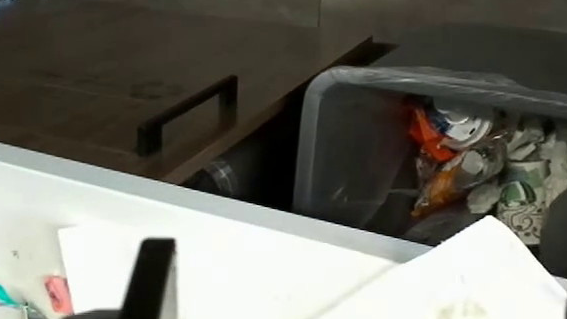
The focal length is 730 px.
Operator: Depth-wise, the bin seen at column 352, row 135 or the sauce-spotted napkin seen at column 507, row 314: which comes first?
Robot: sauce-spotted napkin
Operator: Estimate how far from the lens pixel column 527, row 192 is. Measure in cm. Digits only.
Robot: 103
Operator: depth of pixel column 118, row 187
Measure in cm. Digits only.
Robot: 68
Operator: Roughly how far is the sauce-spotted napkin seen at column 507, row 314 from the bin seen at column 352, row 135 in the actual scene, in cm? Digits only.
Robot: 45
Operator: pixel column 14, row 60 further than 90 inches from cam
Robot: no
